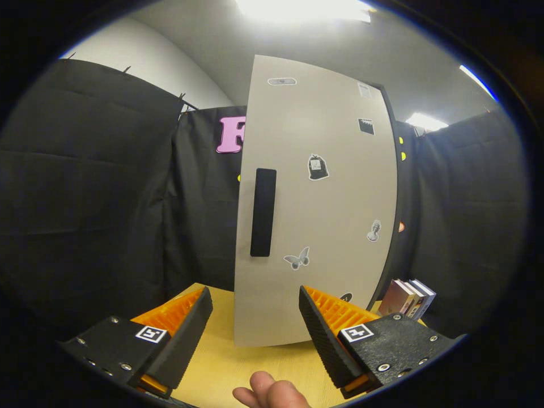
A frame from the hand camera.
camera range to the spot at pixel (x=192, y=244)	936 mm.
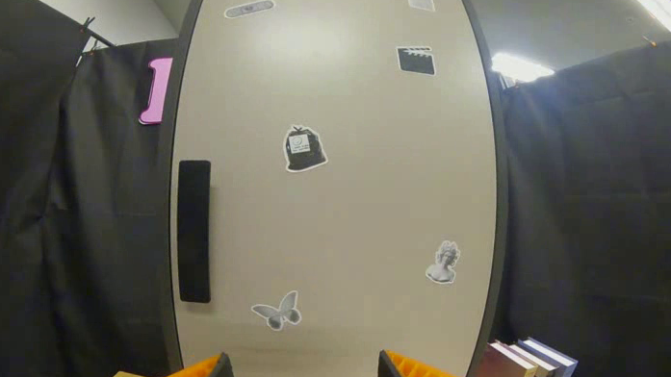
camera range to the spot at pixel (x=327, y=304)	282 mm.
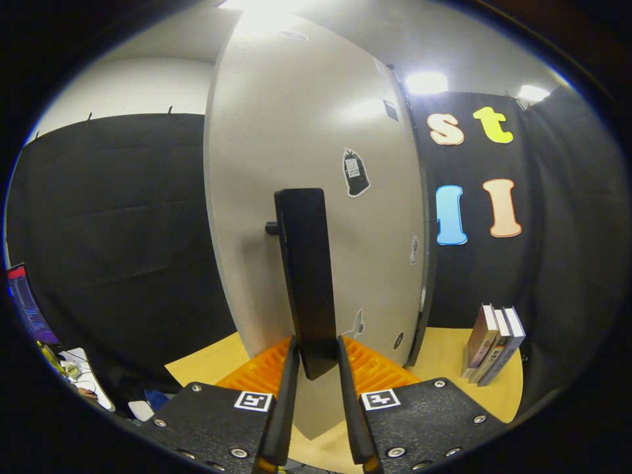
camera range to the tabletop @ (x=446, y=355)	513 mm.
